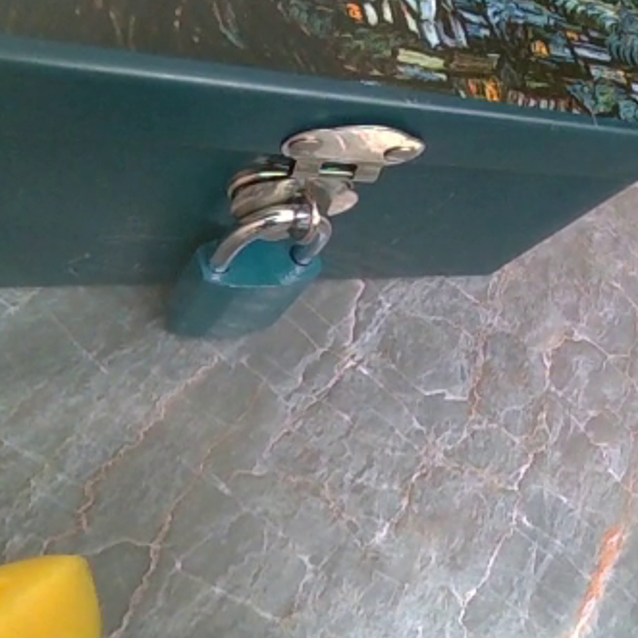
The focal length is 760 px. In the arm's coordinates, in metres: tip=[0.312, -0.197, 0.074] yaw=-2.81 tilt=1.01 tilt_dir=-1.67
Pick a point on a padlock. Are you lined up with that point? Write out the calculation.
Padlock: at (241, 286)
Where the gripper would land if lowered vertically: (242, 615)
Error right in the picture ≈ -0.016 m
Error up in the picture ≈ 0.053 m
Picture right, in the arm's axes = (cos(yaw), sin(yaw)) = (cos(-2.81), sin(-2.81)) = (-0.946, -0.326)
Picture up, in the arm's axes = (-sin(yaw), cos(yaw)) = (0.326, -0.946)
Move = error right * picture right + error up * picture up = -0.016 * (-0.946, -0.326) + 0.053 * (0.326, -0.946) = (0.032, -0.045) m
New position = tip + move = (0.312, -0.197) + (0.032, -0.045) = (0.344, -0.242) m
Length of the move = sqrt(0.032^2 + (-0.045)^2) = 0.055 m
Lined up (within 0.02 m)? 0.055 >= 0.02, so no
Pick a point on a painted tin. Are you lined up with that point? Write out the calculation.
Painted tin: at (35, 137)
Where the gripper would land if lowered vertically: (242, 615)
Error right in the picture ≈ -0.053 m
Error up in the picture ≈ 0.051 m
Picture right, in the arm's axes = (cos(yaw), sin(yaw)) = (cos(-2.81), sin(-2.81)) = (-0.946, -0.326)
Picture up, in the arm's axes = (-sin(yaw), cos(yaw)) = (0.326, -0.946)
Move = error right * picture right + error up * picture up = -0.053 * (-0.946, -0.326) + 0.051 * (0.326, -0.946) = (0.067, -0.031) m
New position = tip + move = (0.312, -0.197) + (0.067, -0.031) = (0.379, -0.228) m
Length of the move = sqrt(0.067^2 + (-0.031)^2) = 0.074 m
Lined up (within 0.02 m)? 0.074 >= 0.02, so no
